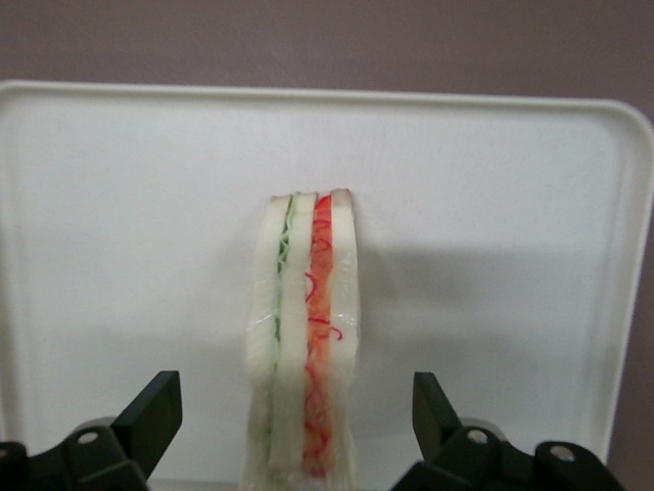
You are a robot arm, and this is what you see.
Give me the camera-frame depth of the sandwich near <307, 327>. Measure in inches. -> The sandwich near <307, 327> sits about 6.5 in away.
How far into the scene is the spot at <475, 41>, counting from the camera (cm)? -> Estimated at 21.0 cm.
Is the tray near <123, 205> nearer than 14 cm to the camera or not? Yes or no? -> no
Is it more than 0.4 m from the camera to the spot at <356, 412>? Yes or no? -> no
